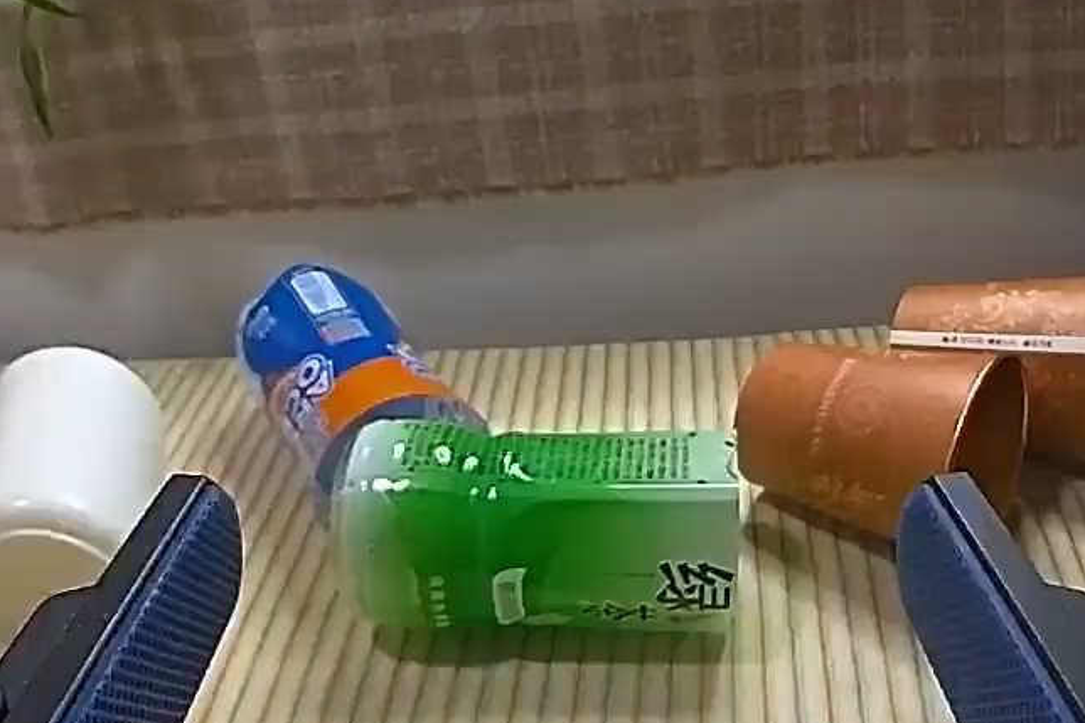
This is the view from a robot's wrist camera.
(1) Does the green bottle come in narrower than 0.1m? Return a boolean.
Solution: true
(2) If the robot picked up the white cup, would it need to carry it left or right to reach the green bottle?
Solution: right
